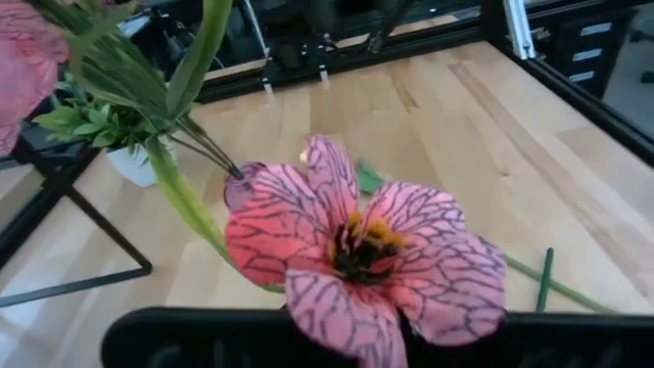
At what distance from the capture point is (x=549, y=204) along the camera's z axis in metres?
0.30

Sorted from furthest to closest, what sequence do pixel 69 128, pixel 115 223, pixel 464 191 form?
pixel 115 223, pixel 69 128, pixel 464 191

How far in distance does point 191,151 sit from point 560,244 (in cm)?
48.7

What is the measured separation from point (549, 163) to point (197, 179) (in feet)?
1.40

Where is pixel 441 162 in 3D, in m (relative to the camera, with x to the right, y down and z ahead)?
(0.128, -0.029, 0.378)

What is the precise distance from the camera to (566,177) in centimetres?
32.3

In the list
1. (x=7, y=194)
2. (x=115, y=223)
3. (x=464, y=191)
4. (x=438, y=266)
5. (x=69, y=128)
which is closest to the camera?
(x=438, y=266)

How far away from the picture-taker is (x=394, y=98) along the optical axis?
0.51 metres

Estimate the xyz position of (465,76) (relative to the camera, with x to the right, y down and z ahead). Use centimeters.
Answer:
(21.3, -17.5, 51.9)

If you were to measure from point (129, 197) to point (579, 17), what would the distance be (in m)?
0.80

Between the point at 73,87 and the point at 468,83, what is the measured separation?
0.53 metres

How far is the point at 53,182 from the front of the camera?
252 millimetres

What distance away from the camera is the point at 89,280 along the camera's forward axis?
0.35 meters

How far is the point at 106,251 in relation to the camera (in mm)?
382

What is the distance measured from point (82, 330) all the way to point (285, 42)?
514 mm

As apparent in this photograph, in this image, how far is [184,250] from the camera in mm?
357

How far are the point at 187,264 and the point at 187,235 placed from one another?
1.71 inches

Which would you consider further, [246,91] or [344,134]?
[246,91]

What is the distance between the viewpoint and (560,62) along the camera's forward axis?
621mm

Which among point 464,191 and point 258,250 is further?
point 464,191

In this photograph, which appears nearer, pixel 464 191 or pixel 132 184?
pixel 464 191

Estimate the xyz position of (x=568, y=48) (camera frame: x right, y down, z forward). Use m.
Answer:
(0.440, -0.256, 0.603)

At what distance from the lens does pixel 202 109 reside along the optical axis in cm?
63.2
